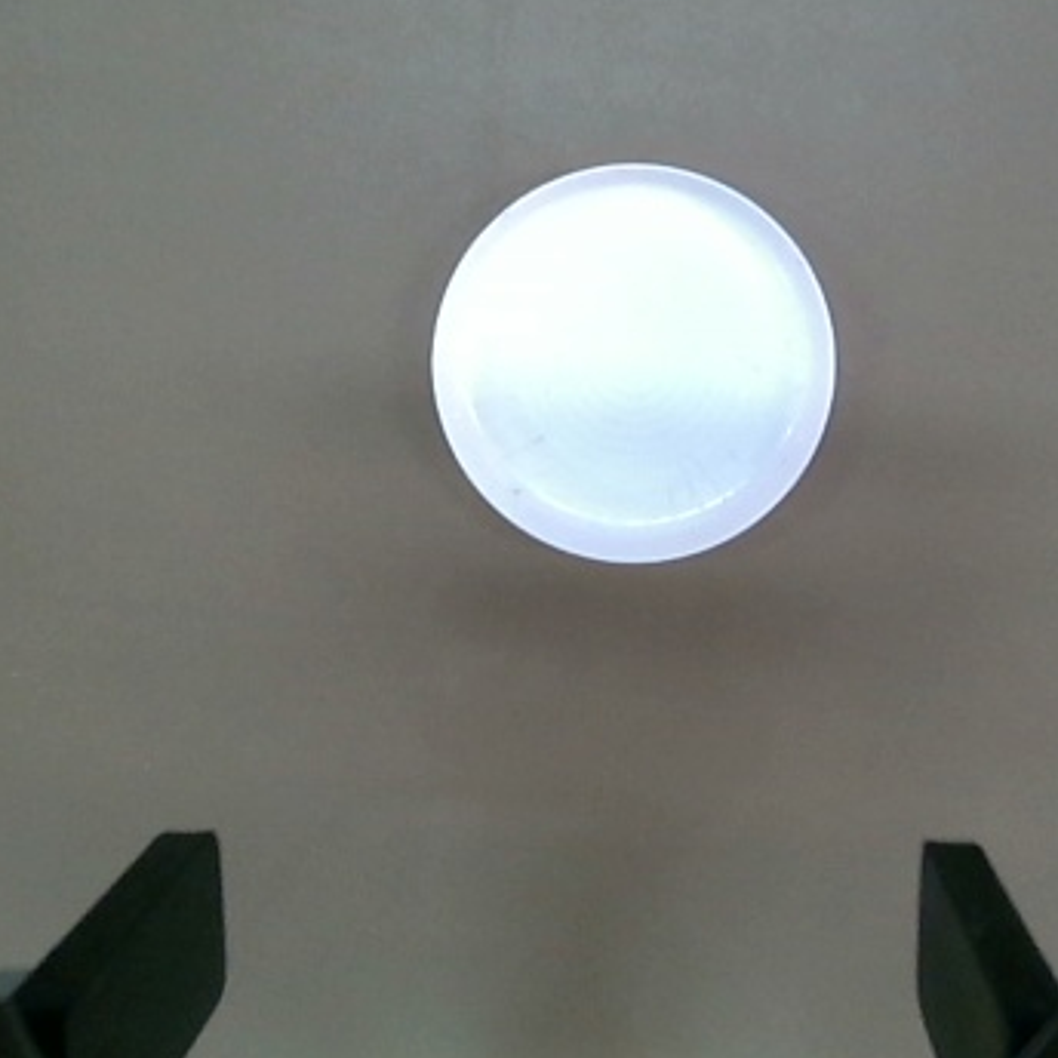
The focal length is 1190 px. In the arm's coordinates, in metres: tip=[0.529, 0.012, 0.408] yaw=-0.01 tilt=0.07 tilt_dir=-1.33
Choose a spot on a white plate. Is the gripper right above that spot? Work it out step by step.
White plate: at (635, 346)
Going straight down, the gripper lands at: (614, 408)
Error right in the picture: about 0.011 m
Error up in the picture: about 0.029 m
Picture right, in the arm's axes = (cos(yaw), sin(yaw)) = (cos(-0.01), sin(-0.01)) = (1.000, -0.010)
Picture up, in the arm's axes = (-sin(yaw), cos(yaw)) = (0.010, 1.000)
Move = error right * picture right + error up * picture up = 0.011 * (1.000, -0.010) + 0.029 * (0.010, 1.000) = (0.011, 0.029) m
New position = tip + move = (0.529, 0.012) + (0.011, 0.029) = (0.540, 0.041) m
Distance to move = sqrt(0.011^2 + 0.029^2) = 0.031 m
Lined up (within 0.02 m)? 0.031 >= 0.02, so no
